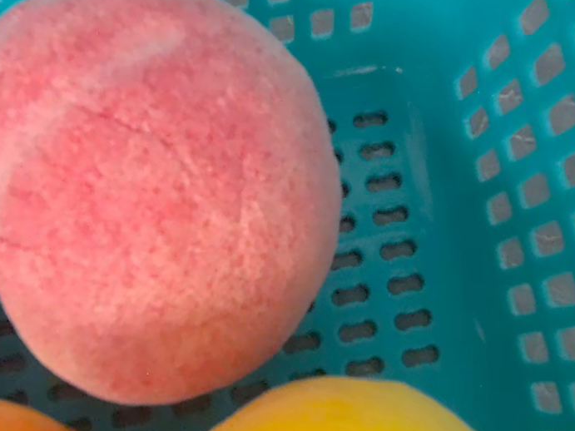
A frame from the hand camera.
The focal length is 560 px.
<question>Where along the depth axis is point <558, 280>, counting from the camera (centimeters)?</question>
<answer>12.0 centimeters</answer>
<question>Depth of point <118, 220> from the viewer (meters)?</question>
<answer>0.084 meters</answer>
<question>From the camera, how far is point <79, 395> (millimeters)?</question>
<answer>144 millimeters</answer>
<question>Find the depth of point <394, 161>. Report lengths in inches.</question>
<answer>6.1 inches</answer>
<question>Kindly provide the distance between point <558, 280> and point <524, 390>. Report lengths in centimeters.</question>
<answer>2.9 centimeters</answer>
